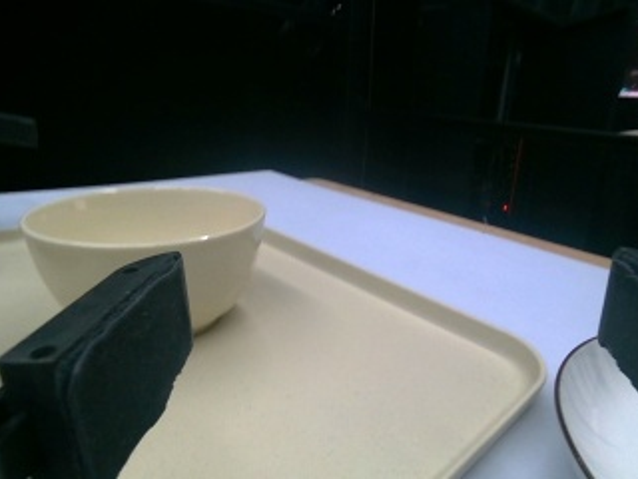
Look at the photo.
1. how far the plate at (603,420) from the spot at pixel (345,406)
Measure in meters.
0.108 meters
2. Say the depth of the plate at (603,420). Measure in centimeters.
17.0 centimeters
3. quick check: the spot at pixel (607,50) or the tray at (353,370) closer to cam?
the tray at (353,370)
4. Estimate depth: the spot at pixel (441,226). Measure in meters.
0.474 meters
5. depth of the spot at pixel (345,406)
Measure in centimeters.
19.2 centimeters
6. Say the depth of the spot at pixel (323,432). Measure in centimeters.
17.7 centimeters
